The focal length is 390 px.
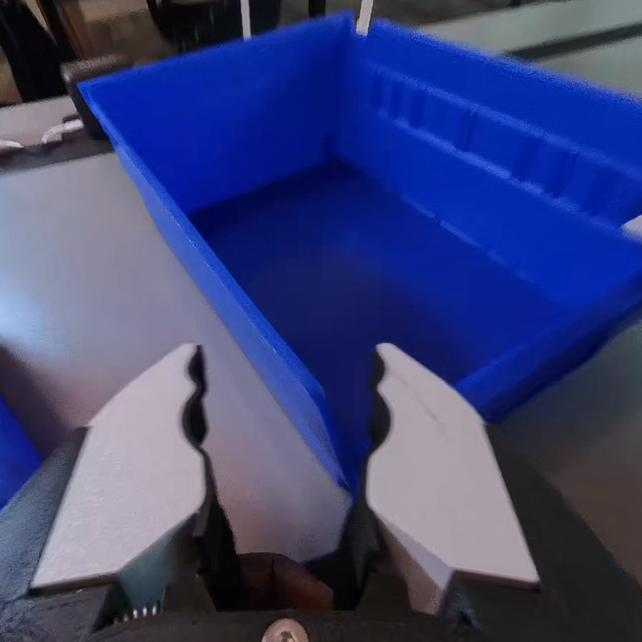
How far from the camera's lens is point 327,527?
0.548 ft

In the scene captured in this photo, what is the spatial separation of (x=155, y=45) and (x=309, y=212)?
11.583ft

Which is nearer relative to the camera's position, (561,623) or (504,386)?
(561,623)

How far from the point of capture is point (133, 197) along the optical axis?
14.39 inches

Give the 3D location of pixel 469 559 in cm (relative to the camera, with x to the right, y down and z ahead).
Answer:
(2.4, 3.9, 6.0)

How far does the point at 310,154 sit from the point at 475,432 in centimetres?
34.0

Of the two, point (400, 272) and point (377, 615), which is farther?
point (400, 272)

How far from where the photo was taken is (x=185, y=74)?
0.956 feet

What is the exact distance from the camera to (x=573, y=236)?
0.799 feet

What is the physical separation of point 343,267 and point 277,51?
0.17m

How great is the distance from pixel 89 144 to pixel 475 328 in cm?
44.5

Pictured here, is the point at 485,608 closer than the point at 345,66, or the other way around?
the point at 485,608

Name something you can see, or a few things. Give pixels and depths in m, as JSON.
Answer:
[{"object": "blue bin", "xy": [378, 173], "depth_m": 0.359}]

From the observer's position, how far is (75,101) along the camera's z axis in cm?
42.3

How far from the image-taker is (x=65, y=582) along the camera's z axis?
52 millimetres

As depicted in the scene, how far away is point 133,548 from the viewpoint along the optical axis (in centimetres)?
5.7

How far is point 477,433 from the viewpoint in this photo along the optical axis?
8.8 centimetres

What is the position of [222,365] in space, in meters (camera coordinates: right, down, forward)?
(-0.061, 0.029, 0.232)
